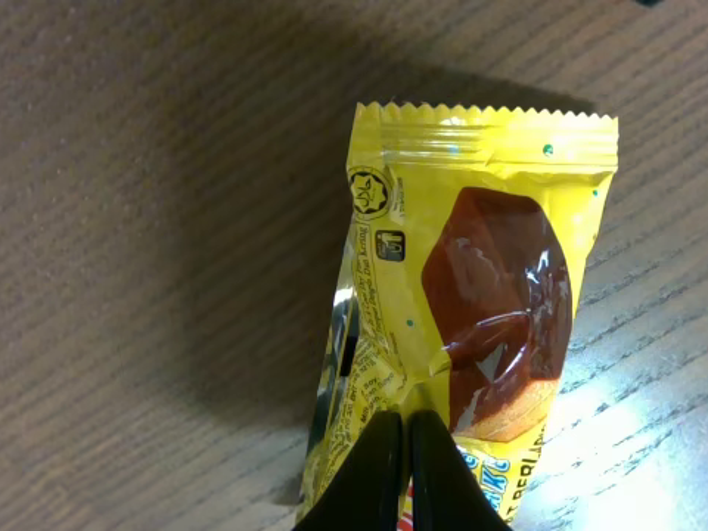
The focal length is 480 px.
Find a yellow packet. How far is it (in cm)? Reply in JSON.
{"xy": [480, 182], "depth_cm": 8.8}
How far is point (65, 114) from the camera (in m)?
0.105
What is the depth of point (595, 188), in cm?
9.3
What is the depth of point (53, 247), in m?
0.110
